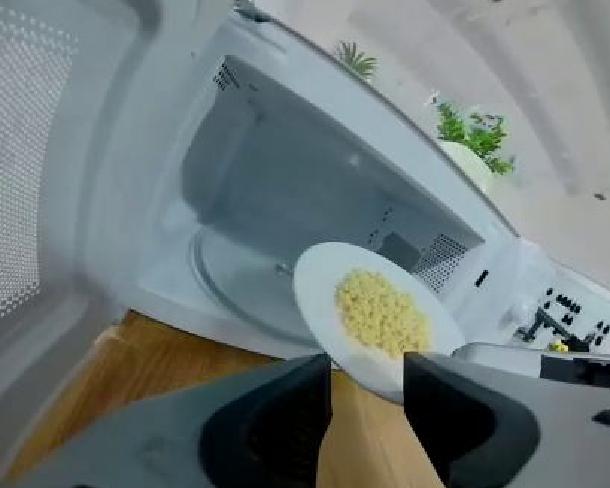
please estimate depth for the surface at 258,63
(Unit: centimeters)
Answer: approximately 12.2 centimeters
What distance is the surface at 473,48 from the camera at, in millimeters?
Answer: approximately 1883 millimeters
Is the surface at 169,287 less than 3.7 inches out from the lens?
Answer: no
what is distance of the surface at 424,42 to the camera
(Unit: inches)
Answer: approximately 92.3 inches
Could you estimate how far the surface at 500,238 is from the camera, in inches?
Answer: approximately 7.4 inches
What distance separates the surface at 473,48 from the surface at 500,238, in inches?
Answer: approximately 144.8 inches
